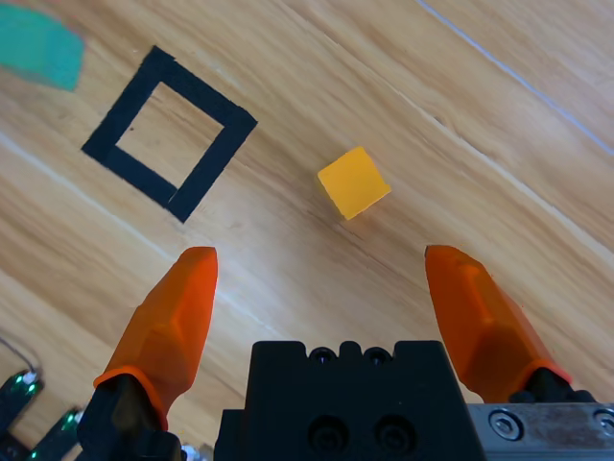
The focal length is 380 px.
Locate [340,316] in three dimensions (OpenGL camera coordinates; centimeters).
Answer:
(2.7, -6.4, -31.1)

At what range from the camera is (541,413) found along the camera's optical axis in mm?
76

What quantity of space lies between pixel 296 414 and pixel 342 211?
0.682ft

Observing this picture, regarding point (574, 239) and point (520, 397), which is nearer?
point (520, 397)

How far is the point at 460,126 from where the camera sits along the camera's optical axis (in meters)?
0.304

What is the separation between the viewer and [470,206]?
0.308 m

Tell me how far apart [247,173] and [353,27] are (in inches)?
5.68

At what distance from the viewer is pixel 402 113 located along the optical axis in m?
0.302

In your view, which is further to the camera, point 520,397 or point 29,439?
point 29,439

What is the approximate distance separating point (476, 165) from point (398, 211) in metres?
0.074

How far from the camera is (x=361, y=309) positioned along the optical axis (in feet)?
1.021

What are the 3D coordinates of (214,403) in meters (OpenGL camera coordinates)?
(-0.077, -0.138, -0.313)

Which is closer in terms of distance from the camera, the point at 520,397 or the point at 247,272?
the point at 520,397

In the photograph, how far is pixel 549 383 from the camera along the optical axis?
8.7 cm

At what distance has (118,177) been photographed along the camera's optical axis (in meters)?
0.302

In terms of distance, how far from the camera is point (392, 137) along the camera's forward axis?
303 mm

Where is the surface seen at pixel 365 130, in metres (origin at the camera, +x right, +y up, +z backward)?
(0.047, 0.087, -0.303)

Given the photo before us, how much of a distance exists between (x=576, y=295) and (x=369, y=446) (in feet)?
1.089

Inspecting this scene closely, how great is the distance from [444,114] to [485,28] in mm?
76

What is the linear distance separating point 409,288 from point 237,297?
14.2 centimetres

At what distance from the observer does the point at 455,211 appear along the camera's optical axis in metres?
0.308
